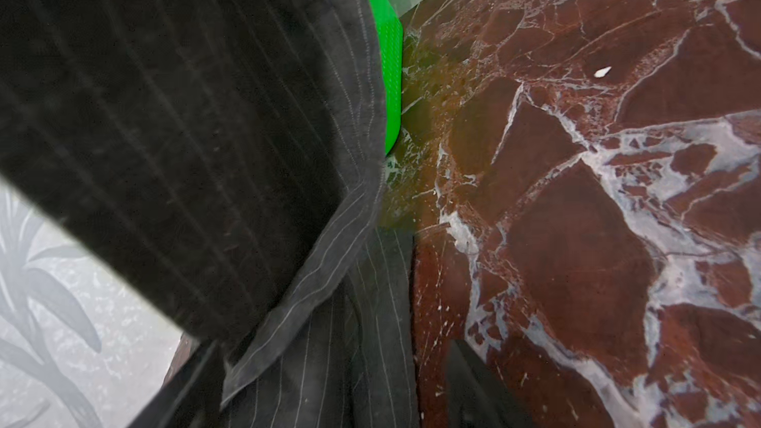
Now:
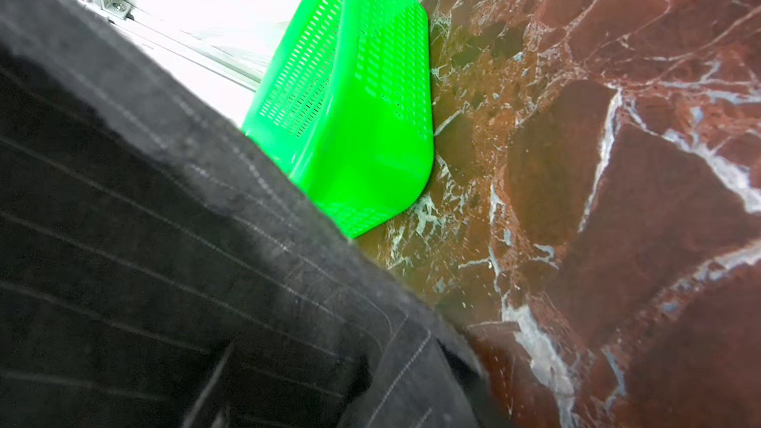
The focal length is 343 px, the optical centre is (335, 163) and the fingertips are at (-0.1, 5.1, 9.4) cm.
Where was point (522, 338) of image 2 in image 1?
[451, 230]
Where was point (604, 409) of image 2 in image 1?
[494, 254]
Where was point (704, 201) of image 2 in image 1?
[555, 139]
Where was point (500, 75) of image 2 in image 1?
[453, 73]
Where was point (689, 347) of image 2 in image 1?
[539, 212]
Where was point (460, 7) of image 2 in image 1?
[428, 26]
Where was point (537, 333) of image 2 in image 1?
[460, 225]
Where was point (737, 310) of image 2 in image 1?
[561, 189]
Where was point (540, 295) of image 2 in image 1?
[464, 203]
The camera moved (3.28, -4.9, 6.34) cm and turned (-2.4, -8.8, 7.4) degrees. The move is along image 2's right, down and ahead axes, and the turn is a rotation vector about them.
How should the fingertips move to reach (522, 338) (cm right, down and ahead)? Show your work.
Match in image 1: (451, 230)
Lens distortion: small
Corrected for the turn = (451, 230) rotated by (2.4, 8.8, -7.4) degrees = (520, 199)
Shift in y = 199 − 338 = -139 px
Pixels from centre = 199 − 163 = 36 px
Depth = (focal length × move down − pixels from centre × move ahead) ÷ shift = (343 × (-4.9) − 36 × 6.34) ÷ (-139) = (-1680.7 − 228.24) ÷ (-139) = -1908.94 ÷ (-139) = 13.7 cm
Right of the camera ≈ 7.5 cm
Down from the camera ≈ 6.5 cm
Offset = (right, down, depth) − fingertips = (7.5, 6.5, 13.7) − (-0.1, 5.1, 9.4) = (7.6, 1.4, 4.3) cm
Would closing now pinch that exact spot? no
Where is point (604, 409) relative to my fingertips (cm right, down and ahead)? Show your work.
Match in image 1: (494, 254)
Lens distortion: small
Corrected for the turn = (494, 254) rotated by (2.4, 8.8, -7.4) degrees = (572, 220)
Shift in y = 220 − 409 = -189 px
Pixels from centre = 220 − 163 = 57 px
Depth = (focal length × move down − pixels from centre × move ahead) ÷ shift = (343 × (-4.9) − 57 × 6.34) ÷ (-189) = (-1680.7 − 361.38) ÷ (-189) = -2042.08 ÷ (-189) = 10.8 cm
Right of the camera ≈ 8.5 cm
Down from the camera ≈ 7.3 cm
Offset = (right, down, depth) − fingertips = (8.5, 7.3, 10.8) − (-0.1, 5.1, 9.4) = (8.6, 2.2, 1.4) cm
Would closing now pinch that exact spot? no
